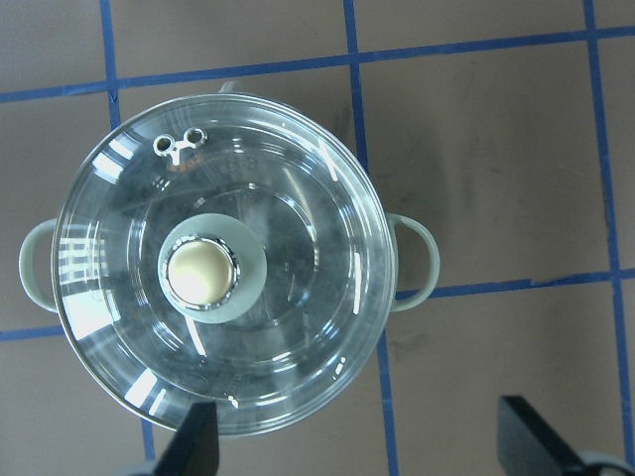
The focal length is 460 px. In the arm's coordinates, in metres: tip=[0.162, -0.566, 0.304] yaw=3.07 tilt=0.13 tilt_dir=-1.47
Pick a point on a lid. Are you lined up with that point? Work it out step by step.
Lid: at (223, 258)
Where the gripper would land: (342, 321)
Gap right in the picture ≈ -0.070 m
Gap up in the picture ≈ 0.051 m
Picture right, in the arm's axes = (cos(yaw), sin(yaw)) = (cos(3.07), sin(3.07)) = (-0.997, 0.072)
Picture up, in the arm's axes = (-sin(yaw), cos(yaw)) = (-0.072, -0.997)
Move = gap right * picture right + gap up * picture up = -0.070 * (-0.997, 0.072) + 0.051 * (-0.072, -0.997) = (0.066, -0.056) m
Goal = tip + move = (0.162, -0.566) + (0.066, -0.056) = (0.228, -0.622) m
Distance to move = sqrt(0.066^2 + (-0.056)^2) = 0.087 m
Lined up (within 0.02 m)? 0.087 >= 0.02, so no
